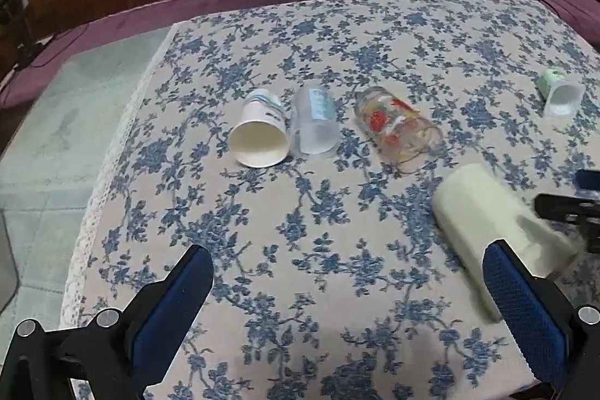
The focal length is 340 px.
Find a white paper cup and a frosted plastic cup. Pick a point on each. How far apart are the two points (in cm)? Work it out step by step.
White paper cup: at (262, 138), depth ≈ 37.7 cm
Frosted plastic cup: at (315, 124), depth ≈ 37.8 cm
Offset across the image ≈ 6.3 cm
Depth offset = 37.8 - 37.7 = 0.1 cm
Straight-line distance = √(offset across the image² + depth offset²) = √(6.3² + 0.1²) = 6.3 cm
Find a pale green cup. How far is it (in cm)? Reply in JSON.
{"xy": [500, 222], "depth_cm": 25.6}
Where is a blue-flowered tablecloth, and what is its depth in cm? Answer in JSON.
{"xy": [328, 272], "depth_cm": 30.6}
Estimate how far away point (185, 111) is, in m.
0.479
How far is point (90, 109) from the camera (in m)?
0.510
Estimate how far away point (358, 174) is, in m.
0.389
